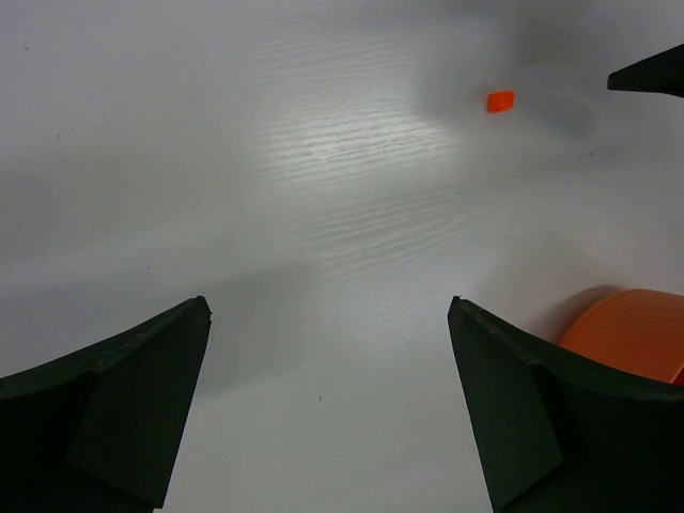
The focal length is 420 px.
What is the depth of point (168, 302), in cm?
23.1
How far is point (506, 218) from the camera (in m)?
0.291
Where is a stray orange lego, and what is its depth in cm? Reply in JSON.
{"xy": [502, 100], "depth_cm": 26.5}
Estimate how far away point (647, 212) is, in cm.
33.2
